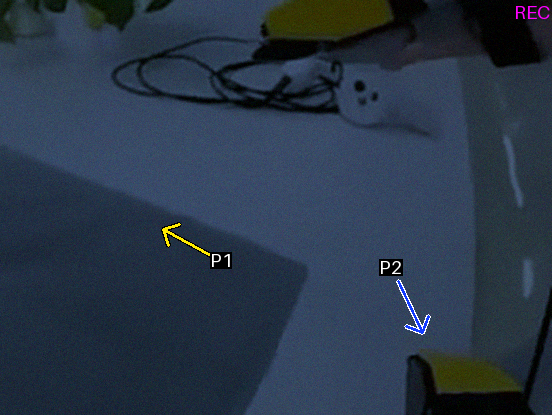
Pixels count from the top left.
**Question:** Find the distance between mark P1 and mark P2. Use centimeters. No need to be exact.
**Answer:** 21cm

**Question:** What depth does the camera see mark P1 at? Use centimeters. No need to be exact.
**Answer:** 34cm

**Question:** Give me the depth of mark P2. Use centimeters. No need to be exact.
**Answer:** 30cm

